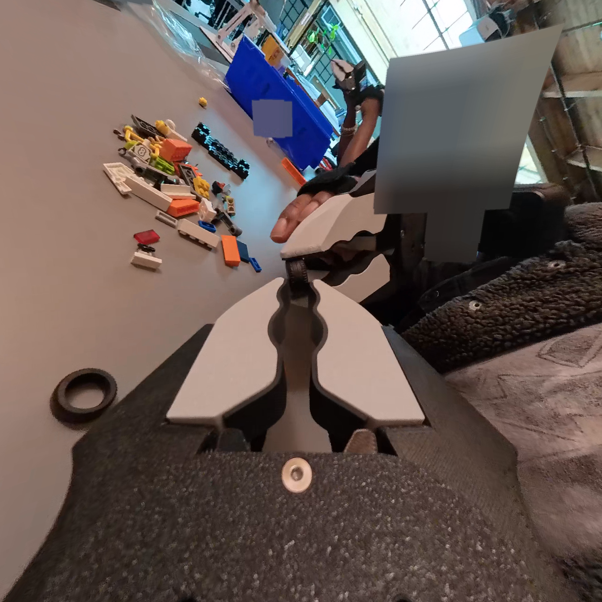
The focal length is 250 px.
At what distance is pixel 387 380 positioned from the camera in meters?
0.07

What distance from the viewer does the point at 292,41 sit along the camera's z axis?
180.54 inches

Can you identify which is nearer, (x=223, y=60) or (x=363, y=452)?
(x=363, y=452)

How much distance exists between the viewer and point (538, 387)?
0.547ft

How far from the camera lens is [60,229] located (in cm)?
14.2

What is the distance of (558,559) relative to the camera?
0.415ft

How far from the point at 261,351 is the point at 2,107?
0.758 feet

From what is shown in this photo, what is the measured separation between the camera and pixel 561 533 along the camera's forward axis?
12.9 centimetres

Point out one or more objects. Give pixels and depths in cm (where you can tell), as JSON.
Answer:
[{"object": "small black wheel", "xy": [296, 271], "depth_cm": 13.4}, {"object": "blue bin", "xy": [277, 107]}, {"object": "grey table", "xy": [65, 261], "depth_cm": 13.5}, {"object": "black tyre ring", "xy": [84, 394]}]

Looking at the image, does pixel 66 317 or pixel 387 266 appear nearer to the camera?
pixel 66 317

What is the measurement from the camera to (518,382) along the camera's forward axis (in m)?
0.18

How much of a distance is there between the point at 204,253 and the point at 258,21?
1.11m

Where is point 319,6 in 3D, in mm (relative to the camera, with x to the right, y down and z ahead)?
(316, -5082, 4352)

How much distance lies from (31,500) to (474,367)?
10.63 inches

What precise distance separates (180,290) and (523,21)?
5716 mm

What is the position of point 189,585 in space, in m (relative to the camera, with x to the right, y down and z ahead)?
(-0.016, 0.042, 0.037)

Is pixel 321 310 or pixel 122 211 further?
pixel 122 211

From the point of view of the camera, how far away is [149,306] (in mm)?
156
